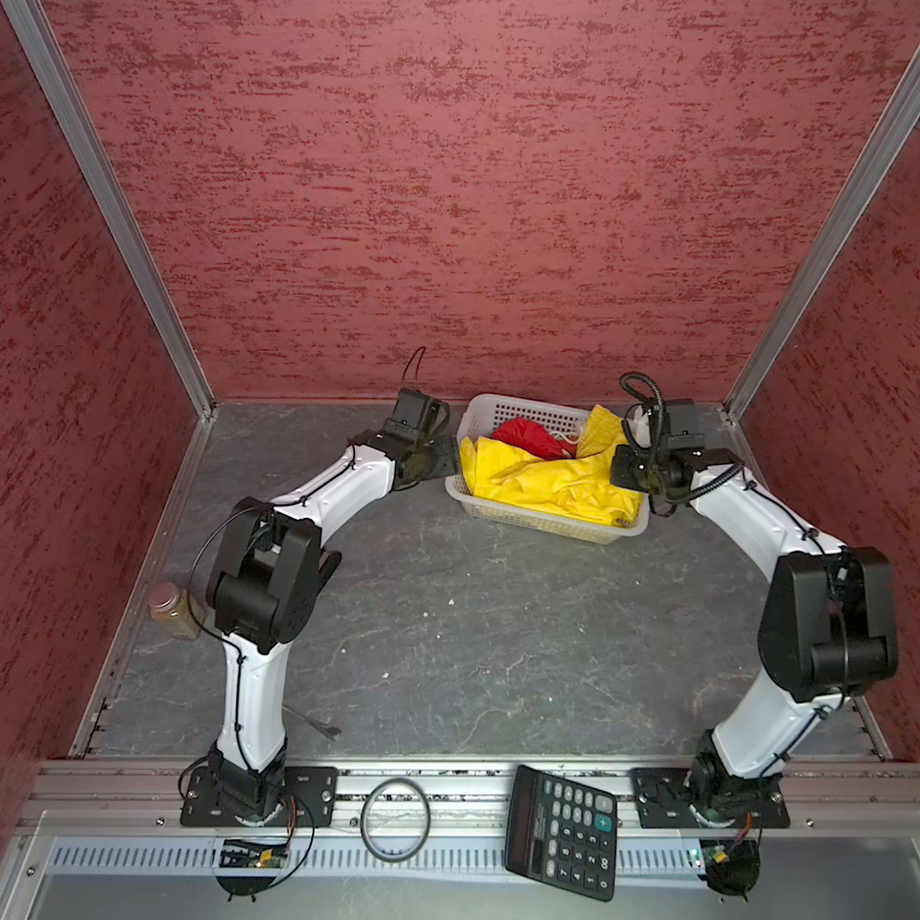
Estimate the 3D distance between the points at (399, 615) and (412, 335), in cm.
54.8
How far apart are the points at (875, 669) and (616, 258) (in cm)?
74.7
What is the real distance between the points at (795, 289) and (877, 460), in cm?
35.6
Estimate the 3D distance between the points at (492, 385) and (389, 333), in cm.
26.3
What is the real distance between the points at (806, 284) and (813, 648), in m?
0.794
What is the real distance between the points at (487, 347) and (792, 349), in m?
0.603
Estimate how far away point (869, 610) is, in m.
0.491
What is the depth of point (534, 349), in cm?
116.0
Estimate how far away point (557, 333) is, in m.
1.122
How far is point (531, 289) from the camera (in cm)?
104.3
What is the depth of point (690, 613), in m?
0.939
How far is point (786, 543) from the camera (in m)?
0.524
